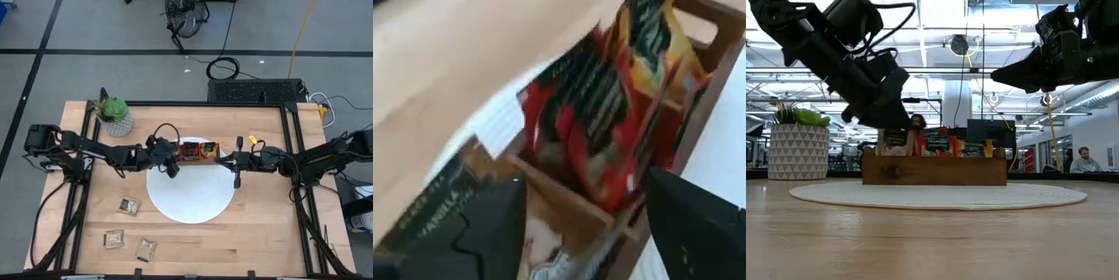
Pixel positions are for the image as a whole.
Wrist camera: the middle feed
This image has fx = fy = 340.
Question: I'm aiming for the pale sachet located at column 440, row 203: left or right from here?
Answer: left

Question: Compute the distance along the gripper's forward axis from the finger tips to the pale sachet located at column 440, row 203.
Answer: roughly 1 centimeter

